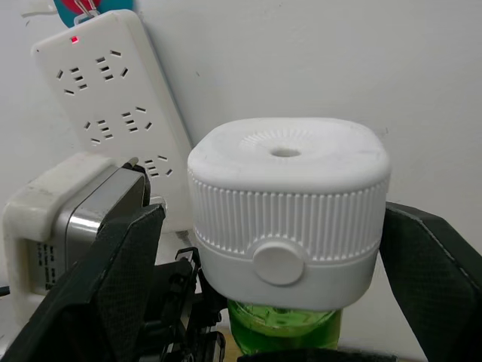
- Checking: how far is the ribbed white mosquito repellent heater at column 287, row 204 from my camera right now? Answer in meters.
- Roughly 0.068m
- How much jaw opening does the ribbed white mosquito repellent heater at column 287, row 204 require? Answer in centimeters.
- Roughly 5.2cm
